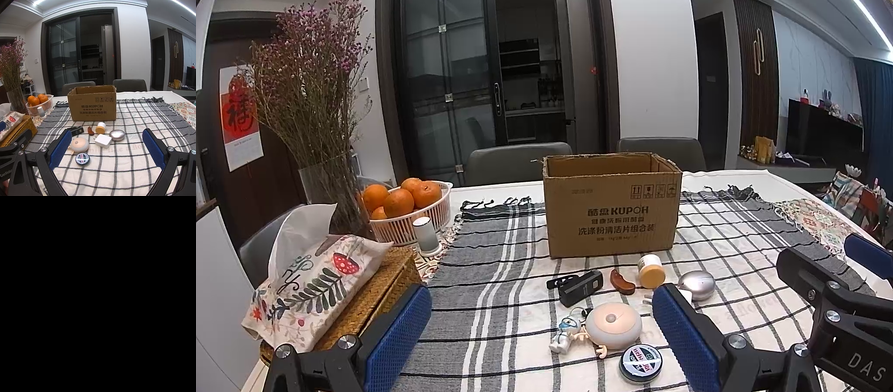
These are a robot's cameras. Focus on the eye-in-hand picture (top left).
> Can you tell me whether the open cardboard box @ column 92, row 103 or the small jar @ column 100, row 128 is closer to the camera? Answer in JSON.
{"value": "small jar"}
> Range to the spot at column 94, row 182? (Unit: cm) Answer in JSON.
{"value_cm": 18.0}
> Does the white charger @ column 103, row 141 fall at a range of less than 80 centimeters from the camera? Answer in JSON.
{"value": true}
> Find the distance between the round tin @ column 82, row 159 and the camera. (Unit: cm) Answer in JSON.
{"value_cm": 24.5}
